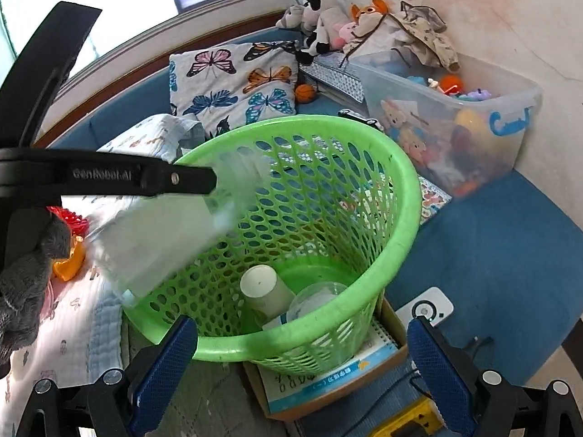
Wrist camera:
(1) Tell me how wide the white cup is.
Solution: around 51 millimeters
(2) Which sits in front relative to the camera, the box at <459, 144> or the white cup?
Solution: the white cup
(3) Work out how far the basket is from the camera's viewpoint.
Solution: around 349 millimeters
